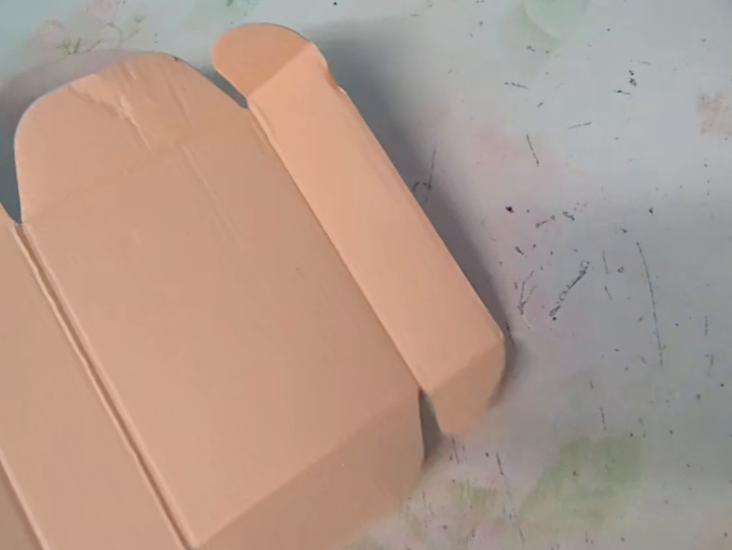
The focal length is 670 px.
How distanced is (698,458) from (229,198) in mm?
202

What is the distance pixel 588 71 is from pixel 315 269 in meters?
0.168

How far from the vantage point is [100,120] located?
0.941 feet

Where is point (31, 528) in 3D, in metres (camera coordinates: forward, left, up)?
(0.237, 0.106, -0.076)

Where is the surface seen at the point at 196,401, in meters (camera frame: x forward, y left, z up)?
(0.245, 0.056, -0.041)

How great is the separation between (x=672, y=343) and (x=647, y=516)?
0.208 ft

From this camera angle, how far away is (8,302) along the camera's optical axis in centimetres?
26.9

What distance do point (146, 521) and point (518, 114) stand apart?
0.227 metres

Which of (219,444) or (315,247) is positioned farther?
(315,247)

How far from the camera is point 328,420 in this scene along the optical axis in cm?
24.1

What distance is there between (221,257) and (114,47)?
238mm

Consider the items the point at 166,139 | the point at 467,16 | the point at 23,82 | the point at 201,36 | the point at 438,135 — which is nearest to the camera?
the point at 166,139

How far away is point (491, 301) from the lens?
0.290 meters

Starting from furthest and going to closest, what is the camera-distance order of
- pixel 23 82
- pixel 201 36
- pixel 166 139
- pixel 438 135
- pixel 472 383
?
pixel 23 82 → pixel 201 36 → pixel 438 135 → pixel 166 139 → pixel 472 383

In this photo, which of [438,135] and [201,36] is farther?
[201,36]

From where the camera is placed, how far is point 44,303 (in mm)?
268

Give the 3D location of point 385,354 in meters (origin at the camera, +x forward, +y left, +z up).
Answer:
(0.251, -0.009, -0.028)

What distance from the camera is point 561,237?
291mm

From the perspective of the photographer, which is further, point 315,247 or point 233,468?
point 315,247

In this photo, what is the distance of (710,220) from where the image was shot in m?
0.272

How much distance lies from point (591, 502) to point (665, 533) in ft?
0.089

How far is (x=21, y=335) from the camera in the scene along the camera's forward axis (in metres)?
0.263

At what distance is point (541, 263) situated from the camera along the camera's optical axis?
0.290m
